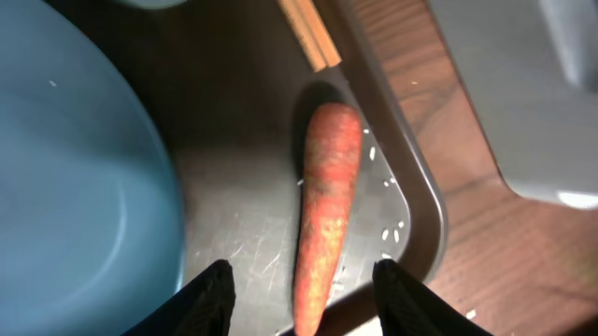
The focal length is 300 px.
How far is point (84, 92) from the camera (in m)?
0.139
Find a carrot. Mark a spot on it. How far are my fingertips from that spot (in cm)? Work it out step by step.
Where the fingertips would meet: at (297, 276), depth ~ 9.5 cm
Carrot: at (333, 144), depth ~ 13.9 cm
Ahead = object depth - fingertip depth = 13.9 - 9.5 = 4.4 cm
Right of the fingertips ~ 1.6 cm
Down from the fingertips ~ -4.5 cm
Total distance = sqrt(ahead**2 + right**2 + down**2) = sqrt(4.4**2 + 1.6**2 + (-4.5)**2) = 6.5 cm
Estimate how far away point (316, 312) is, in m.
0.161
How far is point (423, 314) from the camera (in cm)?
6.3
